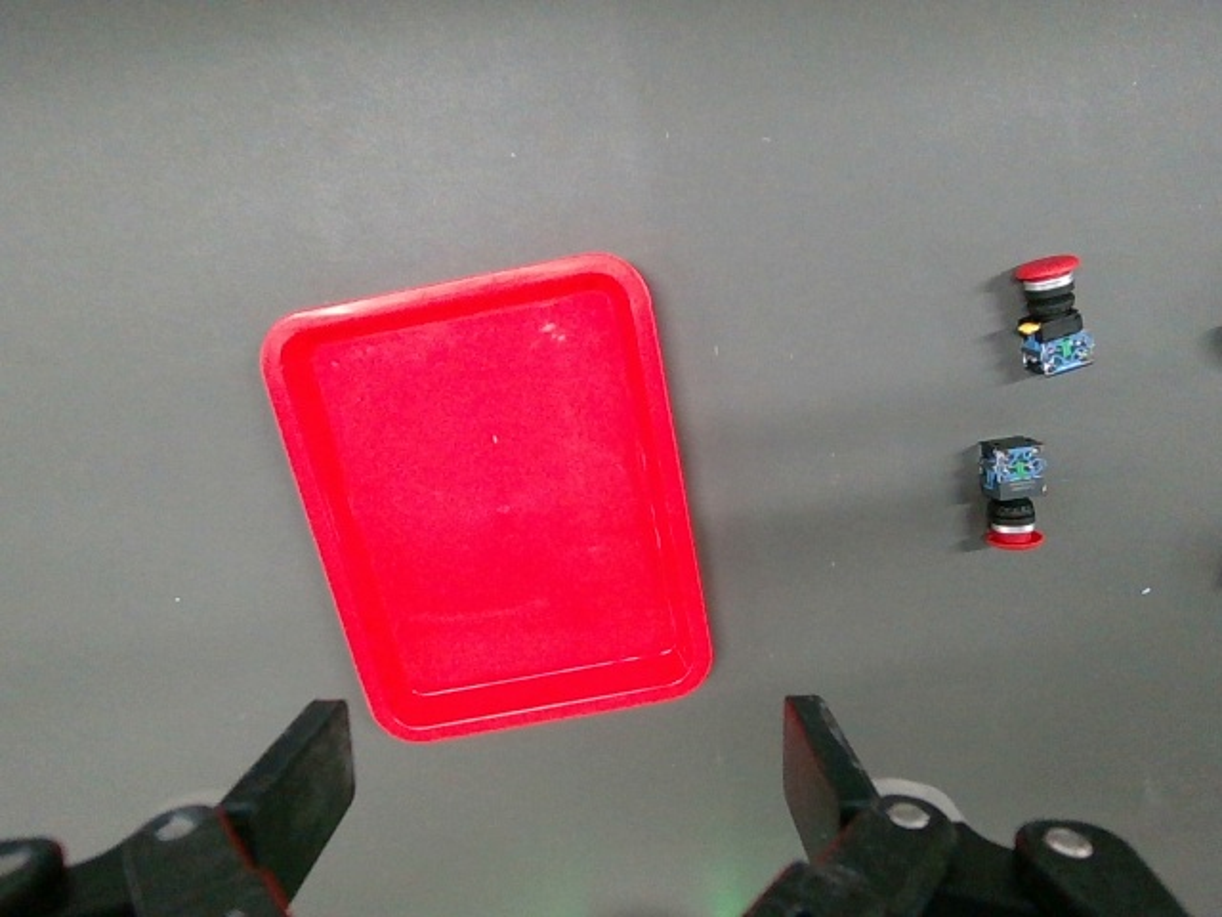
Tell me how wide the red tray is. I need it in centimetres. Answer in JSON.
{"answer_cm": 26.4}
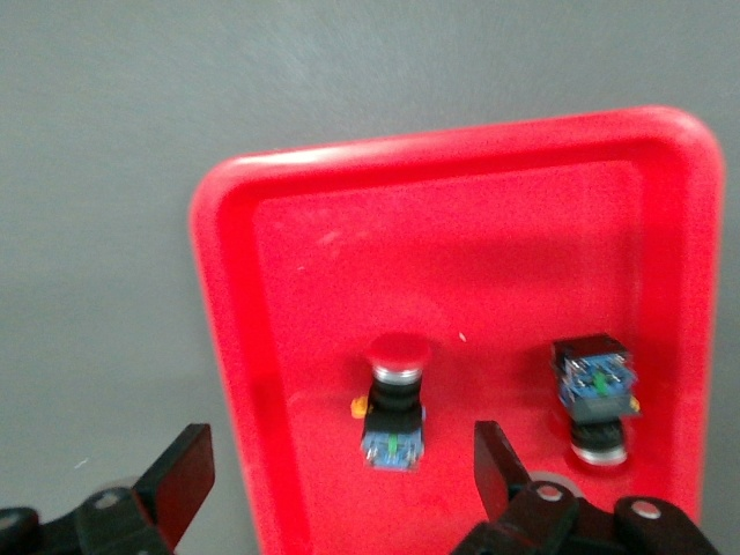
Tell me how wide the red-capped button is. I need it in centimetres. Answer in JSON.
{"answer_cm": 3.7}
